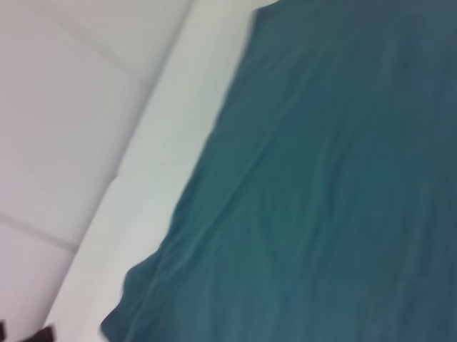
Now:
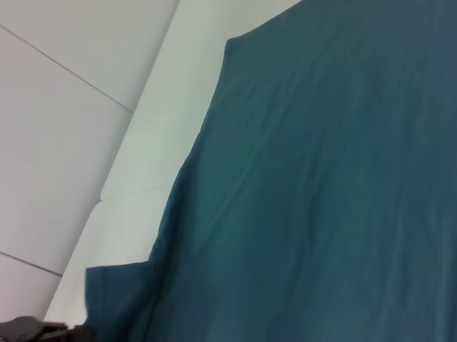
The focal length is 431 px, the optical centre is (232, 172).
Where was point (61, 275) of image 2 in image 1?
[76, 249]
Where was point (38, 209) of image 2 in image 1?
[57, 181]
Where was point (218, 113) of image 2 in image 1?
[237, 87]
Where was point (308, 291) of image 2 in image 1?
[326, 258]
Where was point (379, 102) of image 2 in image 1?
[406, 69]
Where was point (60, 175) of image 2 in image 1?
[78, 149]
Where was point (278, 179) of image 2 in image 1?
[297, 150]
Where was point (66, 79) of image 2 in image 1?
[85, 53]
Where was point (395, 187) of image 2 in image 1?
[421, 153]
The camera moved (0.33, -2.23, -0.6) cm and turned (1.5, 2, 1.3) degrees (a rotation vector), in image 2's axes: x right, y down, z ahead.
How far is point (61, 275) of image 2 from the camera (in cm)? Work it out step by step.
Same point in image 1: (76, 249)
Lens distortion: small
Corrected for the turn = (76, 249) rotated by (-1.5, -2, -1.3) degrees = (60, 266)
Shift in y = 266 - 275 = -9 px, too small to triangulate
Depth by eye ~ 83.1 cm
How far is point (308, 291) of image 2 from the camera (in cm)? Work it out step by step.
Same point in image 1: (326, 258)
Lens distortion: small
Corrected for the turn = (326, 258) rotated by (-1.5, -2, -1.3) degrees = (313, 267)
Shift in y = 267 - 291 = -24 px
Pixels from centre = 267 - 172 = 95 px
Depth = (focal length * move down - pixels from centre * move ahead) / shift = (431 * (-2.23) - 95 * (-0.6)) / (-24) = (-961.13 - (-57)) / (-24) = -904.13 / (-24) = 37.7 cm
